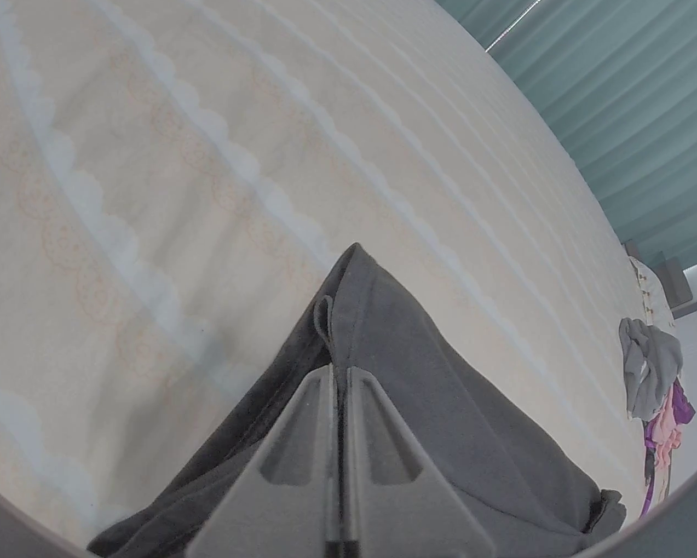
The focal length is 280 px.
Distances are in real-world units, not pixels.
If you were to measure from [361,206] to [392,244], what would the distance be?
0.105ft

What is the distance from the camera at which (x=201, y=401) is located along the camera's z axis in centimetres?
10.4

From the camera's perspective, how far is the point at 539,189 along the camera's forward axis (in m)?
0.410

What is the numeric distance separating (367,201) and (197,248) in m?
0.111

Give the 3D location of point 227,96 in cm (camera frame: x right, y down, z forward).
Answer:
(-7.6, -11.1, 14.5)

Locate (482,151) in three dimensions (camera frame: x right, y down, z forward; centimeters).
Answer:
(17.5, -15.8, 32.1)

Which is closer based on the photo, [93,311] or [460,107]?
[93,311]

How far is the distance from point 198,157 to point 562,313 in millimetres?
396

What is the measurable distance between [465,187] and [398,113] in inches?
3.89

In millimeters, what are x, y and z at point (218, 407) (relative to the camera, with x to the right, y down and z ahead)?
(-51, 53, 106)

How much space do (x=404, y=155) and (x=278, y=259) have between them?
15.0cm

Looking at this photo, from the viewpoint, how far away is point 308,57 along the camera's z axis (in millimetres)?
199

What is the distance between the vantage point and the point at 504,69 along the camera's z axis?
104.5cm

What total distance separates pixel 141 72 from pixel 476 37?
1554mm

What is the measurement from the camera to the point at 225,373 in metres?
0.112

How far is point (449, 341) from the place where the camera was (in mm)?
183

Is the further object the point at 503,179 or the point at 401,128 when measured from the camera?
the point at 503,179

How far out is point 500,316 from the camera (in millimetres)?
225

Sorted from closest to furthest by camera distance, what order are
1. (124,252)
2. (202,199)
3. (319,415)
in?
(319,415) → (124,252) → (202,199)

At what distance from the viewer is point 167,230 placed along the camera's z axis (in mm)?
111

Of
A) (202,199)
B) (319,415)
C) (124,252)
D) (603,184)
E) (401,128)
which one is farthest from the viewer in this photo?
(603,184)

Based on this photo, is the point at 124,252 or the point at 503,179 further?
the point at 503,179

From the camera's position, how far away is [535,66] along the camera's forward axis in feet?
3.139
